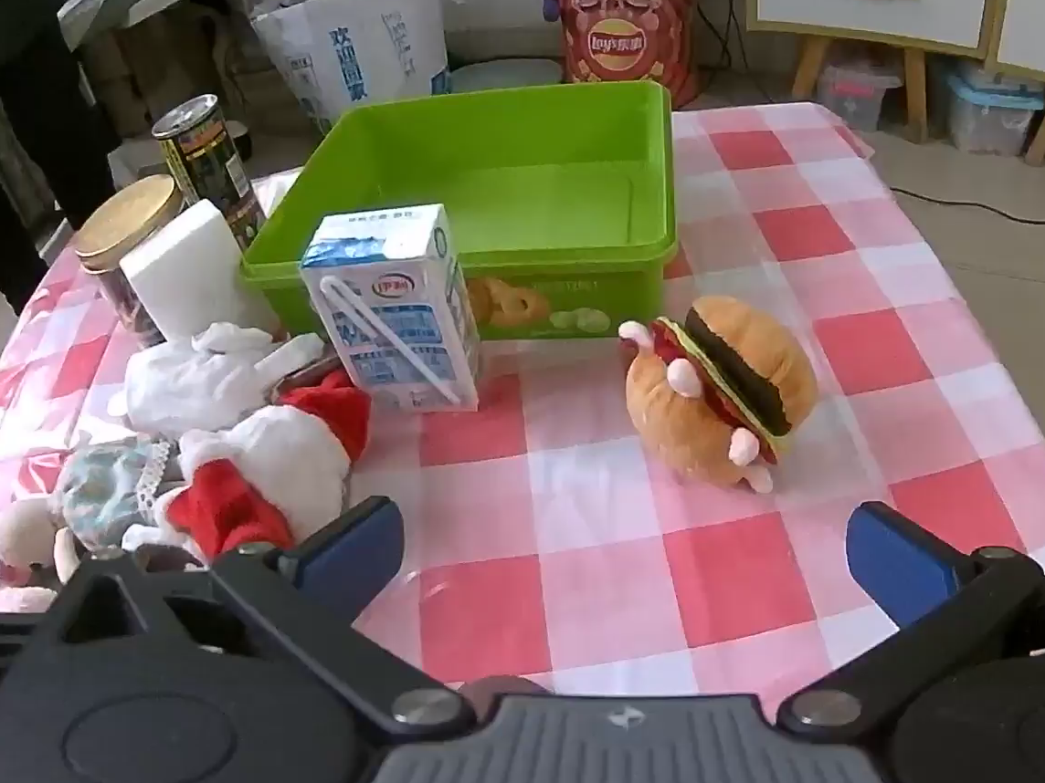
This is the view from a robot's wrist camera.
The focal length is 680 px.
(1) Which 3D move takes the blue-and-white carton at <398, 264> to the burger plush at <718, 388>, stated as camera left/right, up/down and forward/back distances? Use mm. Use signs: + is left and down and forward. Format: JSON
Solution: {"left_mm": -132, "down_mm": 51, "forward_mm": -19}
(2) does moving the blue-and-white carton at <398, 264> to the green bin at <555, 182> mean bringing it closer to the camera or farther from the camera? Format: JSON
Solution: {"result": "farther"}
(3) Tell me whether the burger plush at <718, 388> needs to go down or up in the image to reach the green bin at <555, 182>. Format: JSON
Solution: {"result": "up"}
(4) Within the camera frame, is the tin can at <200, 152> situated up or down from the burger plush at <718, 388>? Format: JSON
Solution: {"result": "up"}
(5) Imagine the robot picked up the tin can at <200, 152> and placed it at the burger plush at <718, 388>. Would it have moved the object closer to the camera or farther from the camera? Format: JSON
Solution: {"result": "closer"}
(6) So the gripper opens to 30 millimeters. Is the burger plush at <718, 388> narrow enough for it? Format: JSON
Solution: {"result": false}
